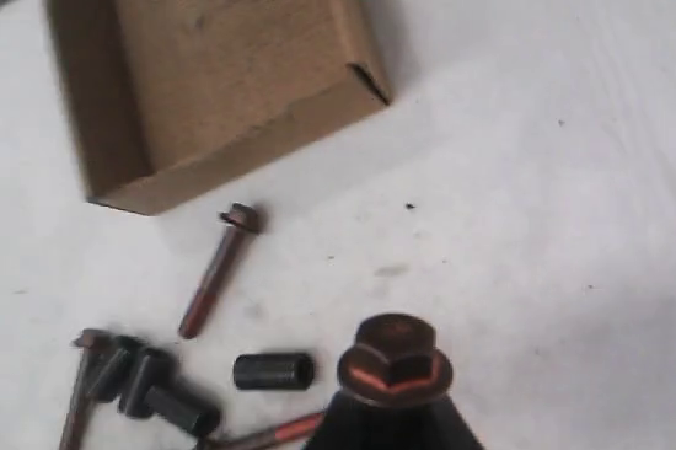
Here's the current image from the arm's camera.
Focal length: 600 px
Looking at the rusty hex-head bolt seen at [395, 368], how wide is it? 19 mm
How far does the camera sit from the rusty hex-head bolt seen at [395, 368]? 98 mm
